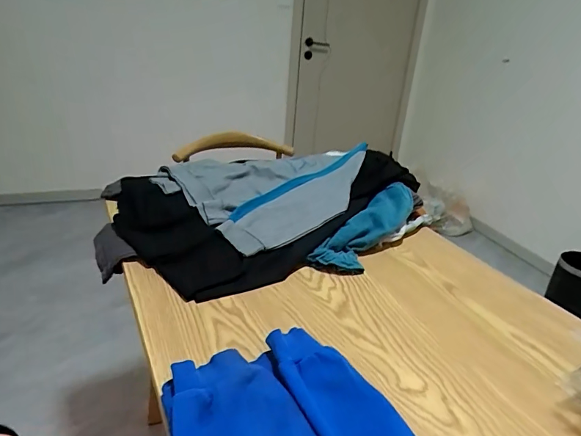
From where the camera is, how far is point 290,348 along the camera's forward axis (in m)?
0.48

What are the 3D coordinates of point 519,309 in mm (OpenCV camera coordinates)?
(359, 144, 648)

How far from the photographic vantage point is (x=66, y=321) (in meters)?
1.75

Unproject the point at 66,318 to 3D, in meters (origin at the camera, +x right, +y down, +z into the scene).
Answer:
(-0.953, 0.429, 1.751)

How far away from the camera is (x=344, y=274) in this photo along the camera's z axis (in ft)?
2.23

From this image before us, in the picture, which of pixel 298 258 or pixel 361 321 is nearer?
pixel 361 321

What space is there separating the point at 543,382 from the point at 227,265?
45.1cm

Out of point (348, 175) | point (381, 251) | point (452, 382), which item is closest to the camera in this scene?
point (452, 382)

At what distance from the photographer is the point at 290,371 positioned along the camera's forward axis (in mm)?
456

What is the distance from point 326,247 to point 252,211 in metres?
0.16

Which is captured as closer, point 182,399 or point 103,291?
point 182,399

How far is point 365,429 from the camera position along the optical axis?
0.40 metres

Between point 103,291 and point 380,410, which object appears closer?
point 380,410

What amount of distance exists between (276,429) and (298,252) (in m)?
0.34

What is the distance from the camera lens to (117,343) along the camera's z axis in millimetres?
1707

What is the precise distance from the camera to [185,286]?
24.47 inches

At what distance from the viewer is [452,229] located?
2.57 meters

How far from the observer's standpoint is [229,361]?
463 millimetres

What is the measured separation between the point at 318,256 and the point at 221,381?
303 millimetres

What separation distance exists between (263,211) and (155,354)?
1.130 ft

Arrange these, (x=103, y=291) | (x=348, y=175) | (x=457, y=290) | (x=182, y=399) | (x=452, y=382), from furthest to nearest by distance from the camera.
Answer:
(x=103, y=291), (x=348, y=175), (x=457, y=290), (x=452, y=382), (x=182, y=399)

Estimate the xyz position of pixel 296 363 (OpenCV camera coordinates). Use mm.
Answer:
(6, 164, 464)

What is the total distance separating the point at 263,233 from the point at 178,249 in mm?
149
